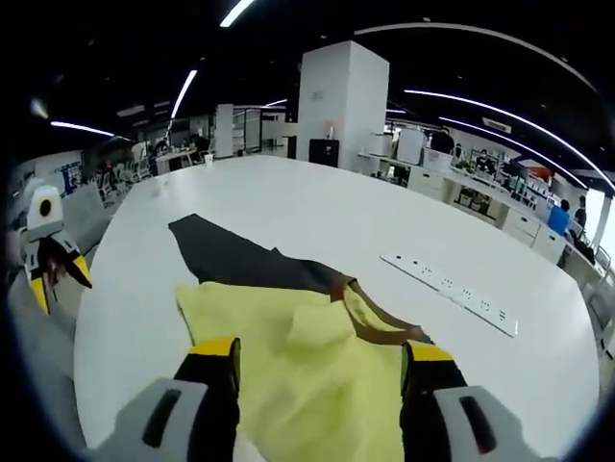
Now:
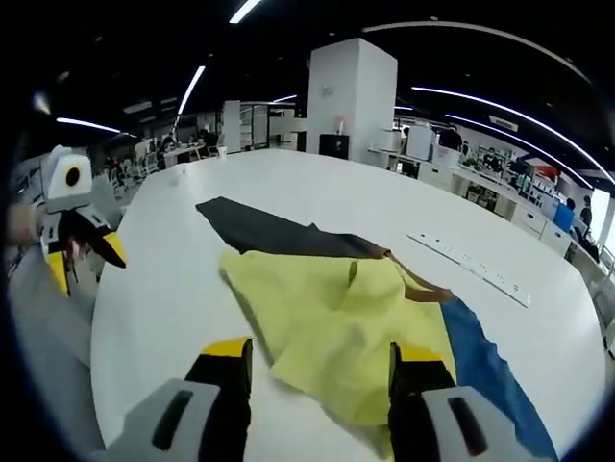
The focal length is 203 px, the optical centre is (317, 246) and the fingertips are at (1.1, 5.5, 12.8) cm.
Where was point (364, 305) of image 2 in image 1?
[306, 355]
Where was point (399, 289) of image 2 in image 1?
[349, 335]
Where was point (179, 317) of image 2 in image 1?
[140, 347]
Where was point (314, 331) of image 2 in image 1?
[254, 376]
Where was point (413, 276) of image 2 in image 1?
[378, 311]
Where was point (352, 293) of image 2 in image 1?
[292, 340]
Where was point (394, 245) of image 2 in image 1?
[363, 272]
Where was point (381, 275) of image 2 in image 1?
[326, 325]
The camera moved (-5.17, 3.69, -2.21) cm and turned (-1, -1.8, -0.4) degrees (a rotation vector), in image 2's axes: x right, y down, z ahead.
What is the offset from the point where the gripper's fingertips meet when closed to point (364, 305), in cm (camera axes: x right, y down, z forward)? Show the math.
Same point in image 1: (306, 355)
Lens distortion: too large to triangulate
Depth ≈ 18.5 cm
Right of the camera ≈ 4.5 cm
Down from the camera ≈ 5.6 cm
Offset = (right, down, depth) - fingertips = (4.5, 5.6, 18.5) - (1.1, 5.5, 12.8) = (3.4, 0.1, 5.7) cm
Is that point where the fingertips would close? no
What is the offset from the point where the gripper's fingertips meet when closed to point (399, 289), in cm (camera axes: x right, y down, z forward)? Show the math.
Same point in image 1: (349, 335)
Lens distortion: too large to triangulate
Depth ≈ 19.6 cm
Right of the camera ≈ 8.5 cm
Down from the camera ≈ 4.4 cm
Offset = (right, down, depth) - fingertips = (8.5, 4.4, 19.6) - (1.1, 5.5, 12.8) = (7.4, -1.1, 6.8) cm
Is that point where the fingertips would close? no
